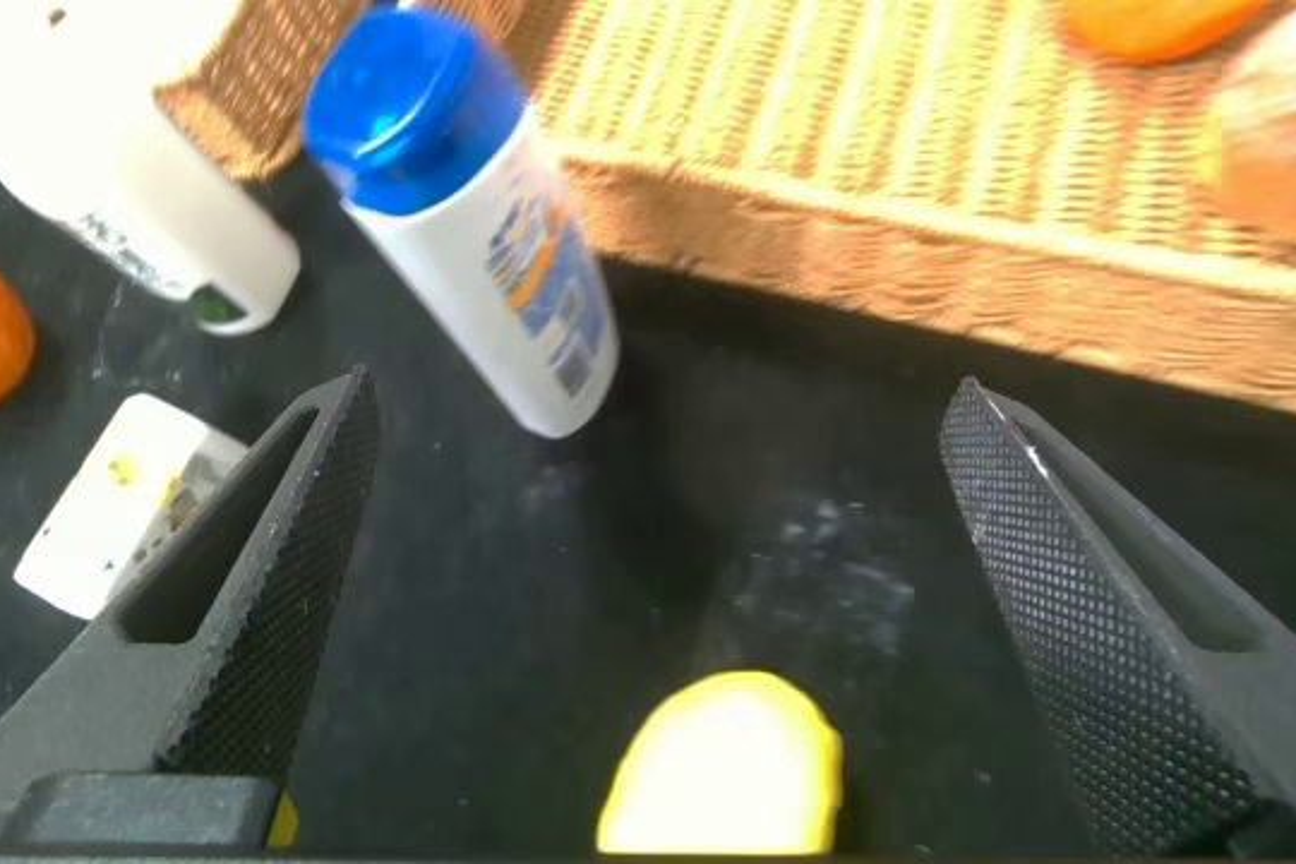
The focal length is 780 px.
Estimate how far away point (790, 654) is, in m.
0.259
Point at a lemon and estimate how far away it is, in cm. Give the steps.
Position in the image: (728, 783)
Edges: (620, 763), (838, 763)
Apparent span = 838 - 620 = 218 px
Real span ~ 6.1 cm
Distance from the camera = focal length * real span / apparent span = 780 * 6.1 / 218 = 21.8 cm
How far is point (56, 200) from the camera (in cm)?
26.2
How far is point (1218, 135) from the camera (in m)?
0.265
